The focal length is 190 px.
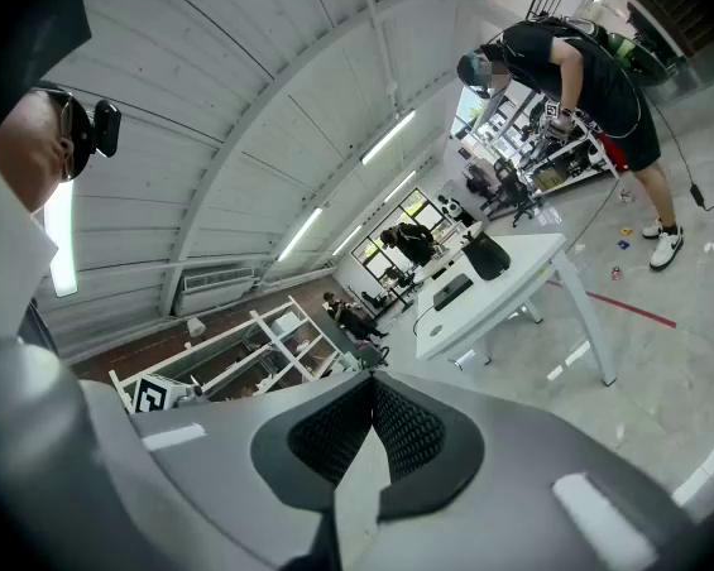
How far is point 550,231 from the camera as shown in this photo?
161.4cm

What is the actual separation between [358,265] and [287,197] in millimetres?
3090

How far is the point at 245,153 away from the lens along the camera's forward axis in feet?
5.164

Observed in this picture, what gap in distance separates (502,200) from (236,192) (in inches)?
157.42

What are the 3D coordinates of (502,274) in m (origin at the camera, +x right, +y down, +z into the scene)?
(0.478, -0.031, 0.530)

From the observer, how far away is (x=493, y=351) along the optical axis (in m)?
1.264

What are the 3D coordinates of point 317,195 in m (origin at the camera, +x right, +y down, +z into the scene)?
(-0.691, -1.543, 3.071)

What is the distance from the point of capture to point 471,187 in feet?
15.676

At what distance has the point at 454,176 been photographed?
15.857 ft

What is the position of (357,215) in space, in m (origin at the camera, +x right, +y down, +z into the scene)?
(-0.015, -1.779, 4.669)

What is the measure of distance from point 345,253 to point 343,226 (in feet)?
2.799

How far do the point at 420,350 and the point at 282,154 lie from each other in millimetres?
2447

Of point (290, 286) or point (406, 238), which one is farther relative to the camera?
point (290, 286)

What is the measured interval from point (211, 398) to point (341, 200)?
4144mm

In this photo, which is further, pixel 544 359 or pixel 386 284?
pixel 386 284

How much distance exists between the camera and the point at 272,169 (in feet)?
6.583

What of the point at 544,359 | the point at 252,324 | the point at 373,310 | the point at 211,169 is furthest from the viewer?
the point at 373,310

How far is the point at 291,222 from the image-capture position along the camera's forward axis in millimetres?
3271

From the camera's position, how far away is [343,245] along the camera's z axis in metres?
5.225

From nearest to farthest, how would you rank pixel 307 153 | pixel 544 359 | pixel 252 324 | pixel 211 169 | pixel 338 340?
pixel 544 359 < pixel 211 169 < pixel 307 153 < pixel 252 324 < pixel 338 340

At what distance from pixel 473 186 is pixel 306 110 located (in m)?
5.298

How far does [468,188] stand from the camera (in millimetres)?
4818

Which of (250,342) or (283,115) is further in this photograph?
(250,342)
